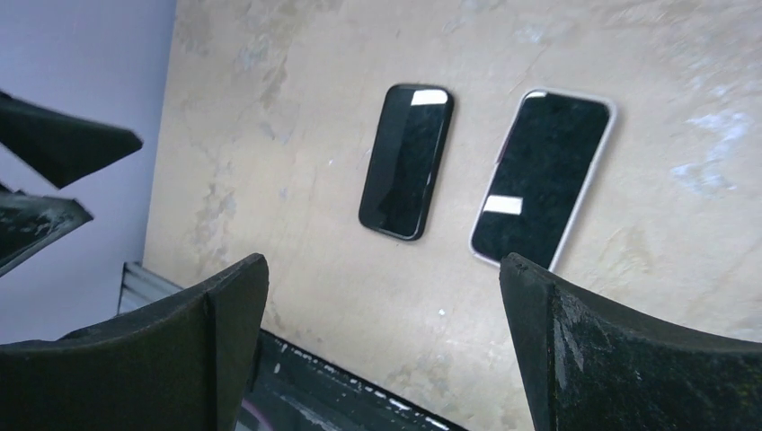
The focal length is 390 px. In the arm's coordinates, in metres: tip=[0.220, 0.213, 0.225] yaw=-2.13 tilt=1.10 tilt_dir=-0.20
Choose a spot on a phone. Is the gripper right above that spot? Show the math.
Phone: pixel (419, 105)
Spot straight below the gripper: (532, 258)
Offset right in the picture ≈ -0.096 m
Offset up in the picture ≈ 0.148 m
Picture right, in the arm's axes = (cos(yaw), sin(yaw)) = (cos(-2.13), sin(-2.13)) = (-0.531, -0.848)
Picture up, in the arm's axes = (-sin(yaw), cos(yaw)) = (0.848, -0.531)
Move = offset right * picture right + offset up * picture up = -0.096 * (-0.531, -0.848) + 0.148 * (0.848, -0.531) = (0.176, 0.003) m
Target = tip + move = (0.220, 0.213) + (0.176, 0.003) = (0.396, 0.216) m
Distance to move = sqrt(0.176^2 + 0.003^2) = 0.176 m
Lined up (within 0.02 m)? 0.176 >= 0.02, so no
